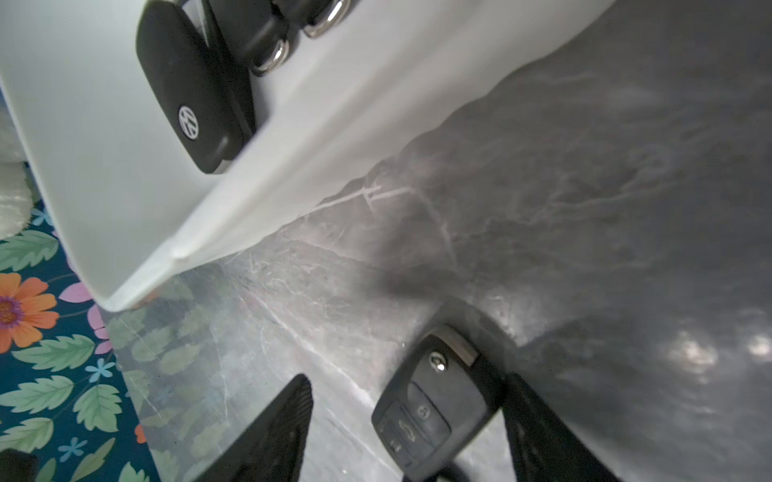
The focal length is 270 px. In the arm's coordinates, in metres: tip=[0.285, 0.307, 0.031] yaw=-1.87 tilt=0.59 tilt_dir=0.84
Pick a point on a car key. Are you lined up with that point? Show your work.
Car key: at (435, 404)
Spot straight below the gripper: (403, 383)
Error right in the picture ≈ 0.013 m
Error up in the picture ≈ -0.003 m
Picture right, in the arm's axes = (cos(yaw), sin(yaw)) = (cos(-1.87), sin(-1.87)) = (-0.295, -0.956)
Picture up, in the arm's axes = (-sin(yaw), cos(yaw)) = (0.956, -0.295)
Move = error right · picture right + error up · picture up = 0.013 · (-0.295, -0.956) + (-0.003) · (0.956, -0.295) = (-0.007, -0.012) m
Target = tip + move = (0.285, 0.307) + (-0.007, -0.012) = (0.278, 0.295) m
Length of the move = √((-0.007)² + (-0.012)²) = 0.014 m
Lined up (within 0.02 m)? 0.014 < 0.02, so yes
